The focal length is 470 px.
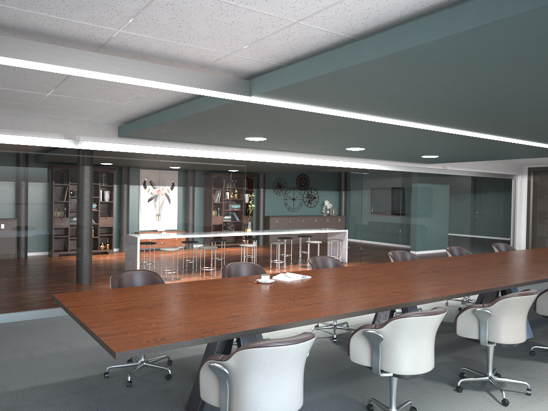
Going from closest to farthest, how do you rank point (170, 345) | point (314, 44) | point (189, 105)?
point (170, 345), point (314, 44), point (189, 105)

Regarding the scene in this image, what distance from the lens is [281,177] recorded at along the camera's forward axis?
560 inches

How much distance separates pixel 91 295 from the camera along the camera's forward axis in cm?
308

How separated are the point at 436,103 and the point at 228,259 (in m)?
3.98

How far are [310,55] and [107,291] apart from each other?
203cm

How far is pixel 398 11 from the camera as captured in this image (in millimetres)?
2086

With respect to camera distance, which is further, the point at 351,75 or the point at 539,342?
the point at 539,342

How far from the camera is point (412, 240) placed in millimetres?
8781

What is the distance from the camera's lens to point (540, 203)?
1058 cm

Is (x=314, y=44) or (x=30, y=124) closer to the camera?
(x=314, y=44)

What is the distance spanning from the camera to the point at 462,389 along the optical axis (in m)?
3.38

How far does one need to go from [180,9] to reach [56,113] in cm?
332

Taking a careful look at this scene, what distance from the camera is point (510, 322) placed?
126 inches

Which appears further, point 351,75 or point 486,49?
point 351,75

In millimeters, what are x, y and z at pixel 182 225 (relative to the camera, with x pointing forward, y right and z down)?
(6132, -1179, 259)

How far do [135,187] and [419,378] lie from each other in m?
3.84

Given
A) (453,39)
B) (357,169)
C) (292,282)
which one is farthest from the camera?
(357,169)

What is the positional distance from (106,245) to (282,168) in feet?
19.1

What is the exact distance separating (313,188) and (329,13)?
42.3 ft

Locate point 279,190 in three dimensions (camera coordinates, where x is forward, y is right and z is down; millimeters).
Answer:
(14211, 168, -457)

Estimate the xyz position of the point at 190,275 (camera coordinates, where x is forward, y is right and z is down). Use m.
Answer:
(6.21, -1.10, 0.91)

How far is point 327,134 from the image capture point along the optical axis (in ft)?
16.1

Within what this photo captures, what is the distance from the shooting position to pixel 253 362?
6.59ft
